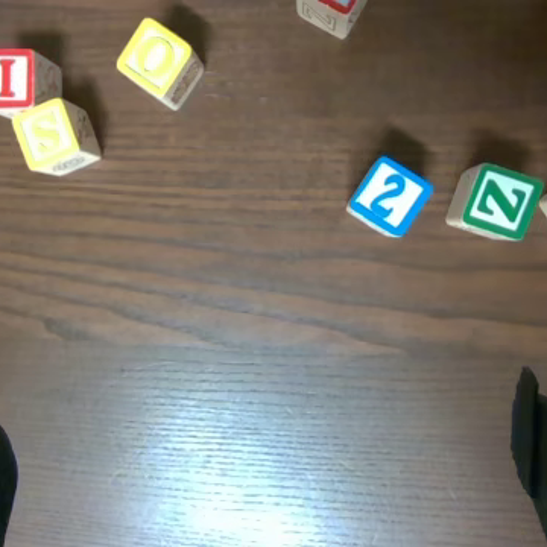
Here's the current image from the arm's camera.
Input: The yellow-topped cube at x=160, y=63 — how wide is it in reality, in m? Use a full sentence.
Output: The true width of the yellow-topped cube at x=160, y=63 is 0.039 metres.
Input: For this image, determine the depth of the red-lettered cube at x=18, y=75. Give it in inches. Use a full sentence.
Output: The z-distance from the camera to the red-lettered cube at x=18, y=75 is 9.9 inches.
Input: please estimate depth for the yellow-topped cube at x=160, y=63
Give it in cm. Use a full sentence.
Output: The yellow-topped cube at x=160, y=63 has a depth from the camera of 24.4 centimetres.
